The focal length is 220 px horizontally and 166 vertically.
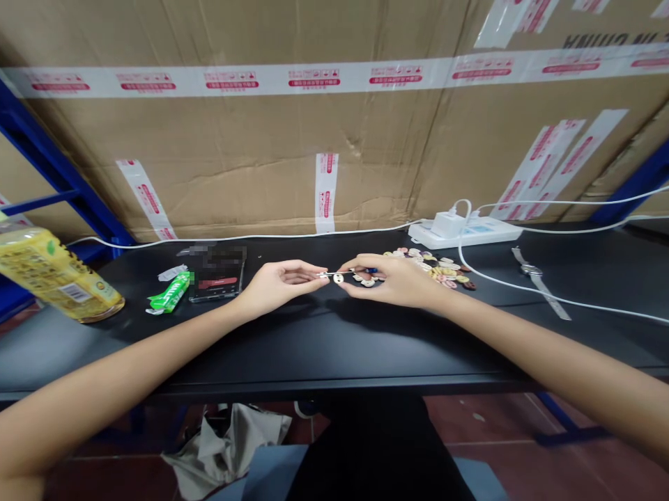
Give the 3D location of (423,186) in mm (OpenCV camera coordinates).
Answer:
(187, -183, 505)

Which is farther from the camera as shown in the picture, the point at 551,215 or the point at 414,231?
the point at 551,215

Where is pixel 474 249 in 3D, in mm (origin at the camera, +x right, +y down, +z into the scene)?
(284, -2, 496)

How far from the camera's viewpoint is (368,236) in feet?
1.82

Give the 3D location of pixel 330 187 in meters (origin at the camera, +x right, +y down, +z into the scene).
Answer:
(-0.010, -0.184, 0.484)

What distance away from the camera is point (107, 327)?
0.916 feet

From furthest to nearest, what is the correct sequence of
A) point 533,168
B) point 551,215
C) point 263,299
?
1. point 551,215
2. point 533,168
3. point 263,299

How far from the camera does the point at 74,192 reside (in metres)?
0.37

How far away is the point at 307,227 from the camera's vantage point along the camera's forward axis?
1.729ft

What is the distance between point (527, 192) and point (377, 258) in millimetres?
490

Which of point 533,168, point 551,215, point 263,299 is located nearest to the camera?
point 263,299

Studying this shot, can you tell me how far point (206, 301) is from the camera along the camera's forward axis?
32.2 cm

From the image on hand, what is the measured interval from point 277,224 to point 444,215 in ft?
1.14

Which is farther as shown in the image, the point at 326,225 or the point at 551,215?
the point at 551,215

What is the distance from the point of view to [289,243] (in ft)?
1.70

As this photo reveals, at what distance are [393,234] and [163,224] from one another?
0.56 meters

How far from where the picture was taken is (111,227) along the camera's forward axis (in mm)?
440

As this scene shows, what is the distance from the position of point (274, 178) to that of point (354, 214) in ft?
0.69

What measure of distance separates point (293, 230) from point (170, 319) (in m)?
0.33

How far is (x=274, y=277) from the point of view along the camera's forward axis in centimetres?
27.2

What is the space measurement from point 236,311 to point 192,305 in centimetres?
13.0

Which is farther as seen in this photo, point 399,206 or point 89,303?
point 399,206

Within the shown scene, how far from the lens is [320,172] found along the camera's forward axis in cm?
46.0
